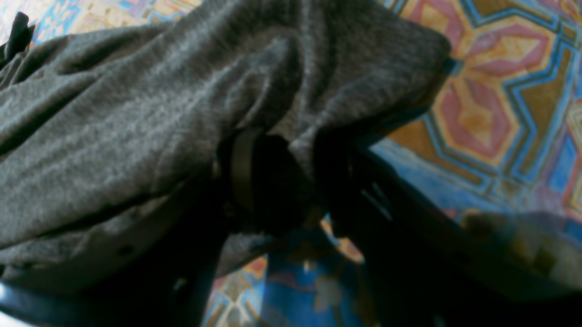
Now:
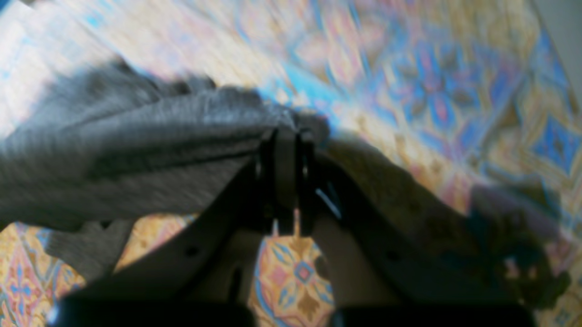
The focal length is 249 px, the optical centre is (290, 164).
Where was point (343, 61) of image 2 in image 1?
out of view
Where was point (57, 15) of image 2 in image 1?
out of view
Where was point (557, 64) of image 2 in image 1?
out of view
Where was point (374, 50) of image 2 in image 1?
out of view
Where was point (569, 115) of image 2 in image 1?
out of view
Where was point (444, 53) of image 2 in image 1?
out of view
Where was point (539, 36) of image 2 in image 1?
out of view
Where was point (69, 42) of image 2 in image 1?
out of view
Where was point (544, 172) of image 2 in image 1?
out of view
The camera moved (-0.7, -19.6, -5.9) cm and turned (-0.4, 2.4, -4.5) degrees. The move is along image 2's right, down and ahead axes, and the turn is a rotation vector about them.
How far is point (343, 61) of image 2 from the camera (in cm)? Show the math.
Same point in image 1: out of view, so can't triangulate
Depth by eye: about 25.0 cm
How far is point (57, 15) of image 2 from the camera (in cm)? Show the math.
Same point in image 1: out of view, so can't triangulate
Depth by eye: about 41.8 cm
